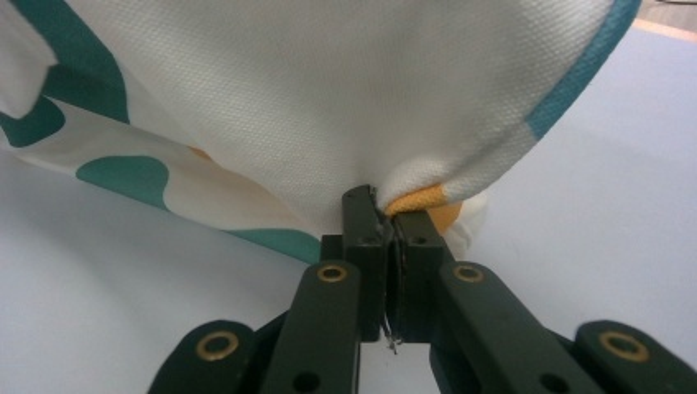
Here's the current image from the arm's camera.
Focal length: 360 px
Identify whichever of point (451, 119) and point (204, 109) lies farther from the camera. point (204, 109)
how far away is point (32, 361) from the camera in this shot
[centimeters] Digits only. 15.2
Estimate how far from the lens point (217, 296) is. [centimeters] Digits only. 16.6
